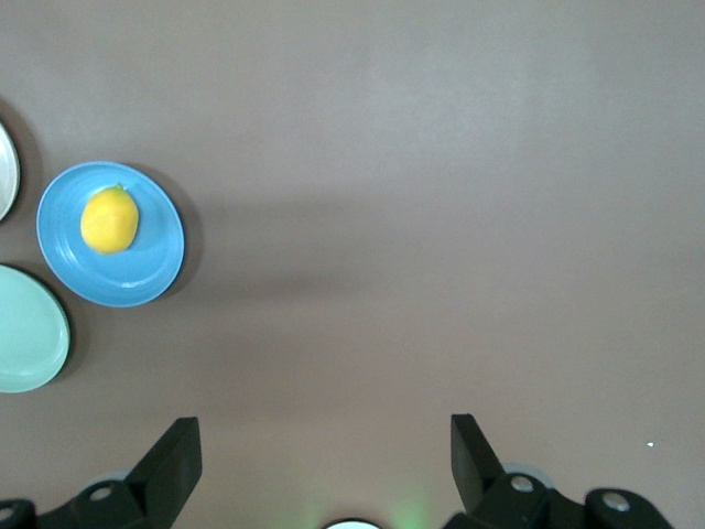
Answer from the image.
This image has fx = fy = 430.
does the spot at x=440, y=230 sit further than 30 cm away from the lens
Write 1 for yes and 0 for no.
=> 1
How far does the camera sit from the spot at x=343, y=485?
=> Maybe 69 cm.
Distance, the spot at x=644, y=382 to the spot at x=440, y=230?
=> Straight line: 39 cm.
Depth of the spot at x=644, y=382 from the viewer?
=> The spot at x=644, y=382 sits about 63 cm away.
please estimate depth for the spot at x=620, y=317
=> The depth is 61 cm.
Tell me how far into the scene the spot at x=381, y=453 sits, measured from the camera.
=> I'd say 67 cm.
